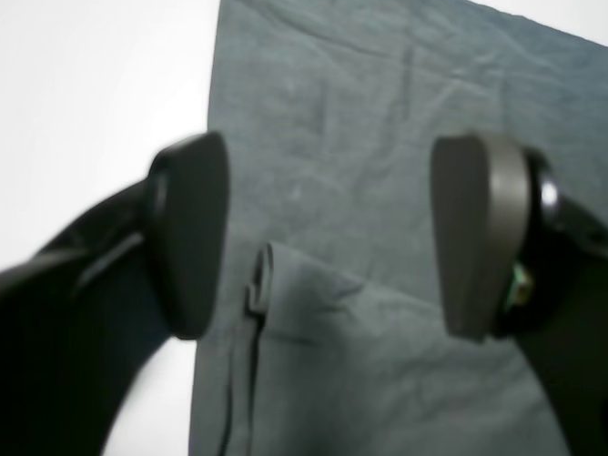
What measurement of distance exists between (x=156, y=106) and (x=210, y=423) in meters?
0.137

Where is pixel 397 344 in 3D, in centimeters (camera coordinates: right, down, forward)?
(4.3, 5.2, 22.5)

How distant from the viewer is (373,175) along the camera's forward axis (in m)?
0.251

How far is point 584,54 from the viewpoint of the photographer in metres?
0.364

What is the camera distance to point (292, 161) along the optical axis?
23.7 centimetres

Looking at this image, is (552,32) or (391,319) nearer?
(391,319)

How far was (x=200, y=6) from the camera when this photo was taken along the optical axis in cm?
25.8

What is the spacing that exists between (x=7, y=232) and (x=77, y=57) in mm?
85

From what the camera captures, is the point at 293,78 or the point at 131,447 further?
the point at 293,78

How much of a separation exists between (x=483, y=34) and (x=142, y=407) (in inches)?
11.87

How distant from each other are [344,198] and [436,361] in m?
0.087

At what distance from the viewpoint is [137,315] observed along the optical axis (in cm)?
8.5

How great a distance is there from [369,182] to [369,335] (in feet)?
0.248

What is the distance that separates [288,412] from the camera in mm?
200

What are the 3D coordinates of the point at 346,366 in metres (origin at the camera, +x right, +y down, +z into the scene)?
(0.019, 0.058, 0.214)

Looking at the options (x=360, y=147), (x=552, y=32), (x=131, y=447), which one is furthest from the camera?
(x=552, y=32)

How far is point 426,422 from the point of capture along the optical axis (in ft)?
0.717

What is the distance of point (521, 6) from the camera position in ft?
1.169

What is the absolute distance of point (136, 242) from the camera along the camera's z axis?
82 mm

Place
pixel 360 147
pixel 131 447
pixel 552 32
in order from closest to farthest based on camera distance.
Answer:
1. pixel 131 447
2. pixel 360 147
3. pixel 552 32

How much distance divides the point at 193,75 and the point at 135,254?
18.1 centimetres

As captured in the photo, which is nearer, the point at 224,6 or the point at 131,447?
the point at 131,447

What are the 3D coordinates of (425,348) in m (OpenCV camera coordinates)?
(0.057, 0.055, 0.229)
